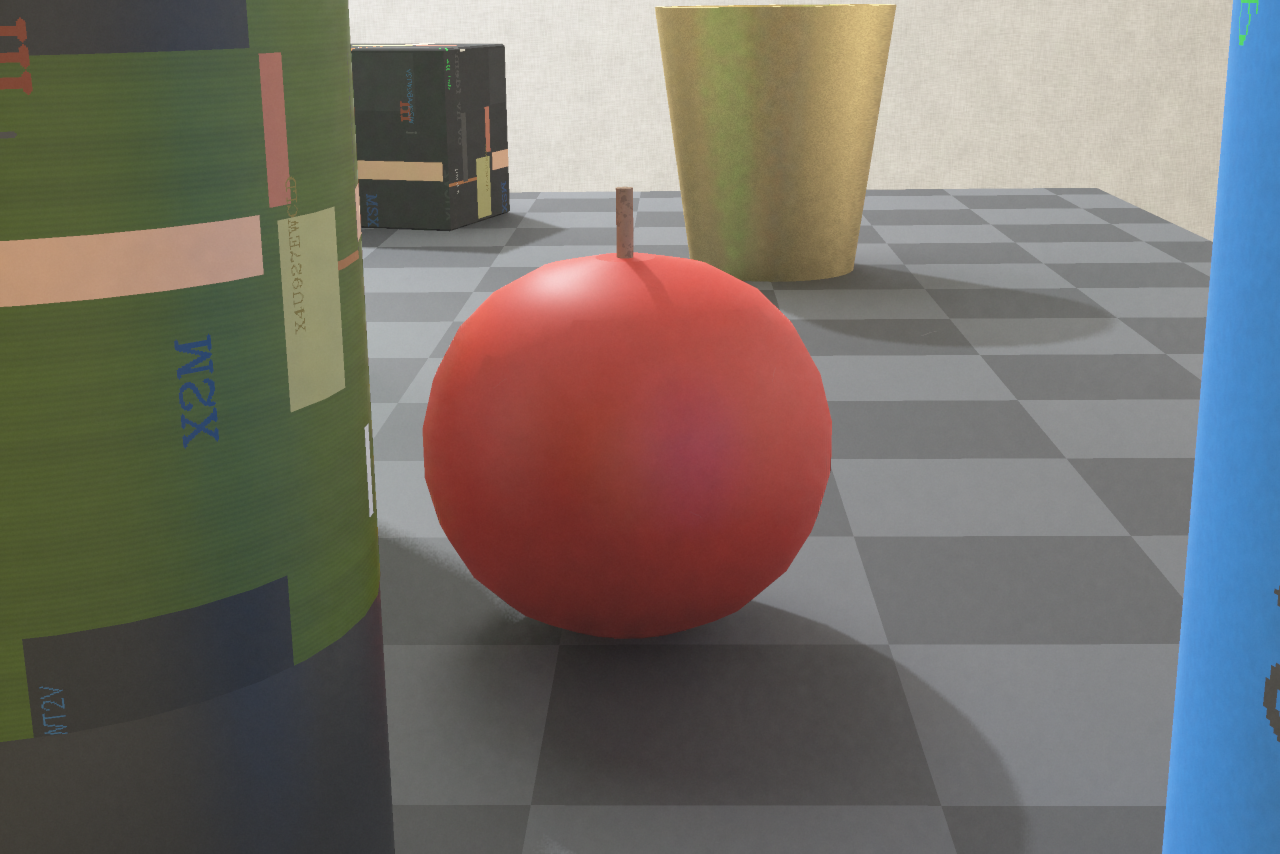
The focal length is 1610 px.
Q1. Let me know the depth of the cup @ (x=774, y=131). [millimetres] Number only.
A1. 518

Q2. Tell me the distance between the camera and pixel (x=1173, y=537). [millimetres] Number only.
A2. 284

Q3. how far between pixel (x=395, y=207) and the cup @ (x=774, y=131)
[millimetres] Number only.
A3. 206

Q4. i need the depth for pixel (x=1002, y=62)
[millimetres] Number only.
A4. 3206

Q5. How far does the camera sit from pixel (x=395, y=207) (millimetres)? Number only.
A5. 665

Q6. How far would I have to move to get from pixel (x=146, y=323) to pixel (x=465, y=69) in a straight line (millimetres)? Number only.
A6. 562

Q7. Which is at a greater distance from the camera, pixel (x=355, y=835) or pixel (x=465, y=69)?
A7. pixel (x=465, y=69)

